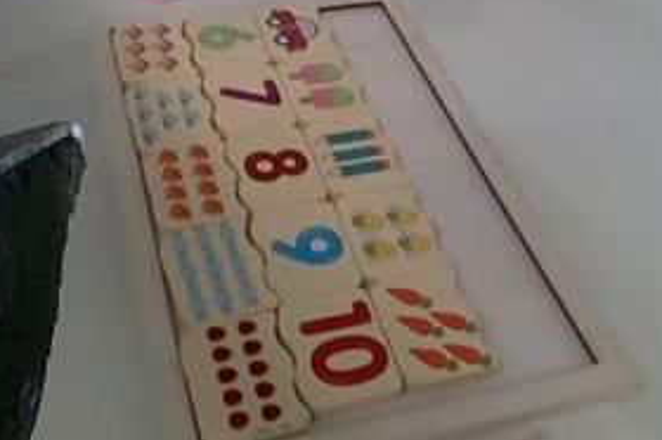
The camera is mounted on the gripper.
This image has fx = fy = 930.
1. If one were laid flat on top of the other, which could end up completely hidden from above, the small tile at (332, 334) or the puzzle board at (228, 247)? Format: JSON
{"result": "the small tile"}
2. If each were laid down on its own shelf, which would need the shorter shelf, the small tile at (332, 334) or the puzzle board at (228, 247)? Format: JSON
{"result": "the small tile"}
